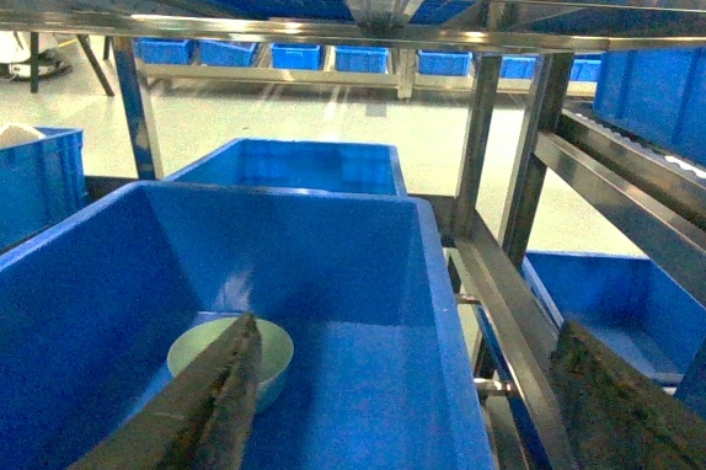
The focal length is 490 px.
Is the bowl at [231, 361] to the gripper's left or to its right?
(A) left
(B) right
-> A
